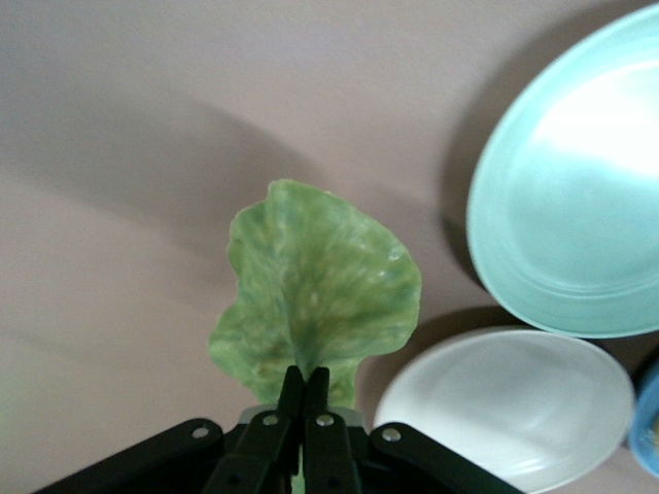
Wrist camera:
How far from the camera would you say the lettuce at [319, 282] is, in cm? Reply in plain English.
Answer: The camera is 14.9 cm from the lettuce at [319, 282].
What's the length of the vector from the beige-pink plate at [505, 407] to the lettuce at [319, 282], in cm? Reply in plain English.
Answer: About 26.6 cm, straight-line.
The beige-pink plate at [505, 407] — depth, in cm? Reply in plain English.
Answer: Roughly 33.3 cm.
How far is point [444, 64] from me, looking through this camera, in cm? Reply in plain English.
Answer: I'd estimate 21.8 cm.
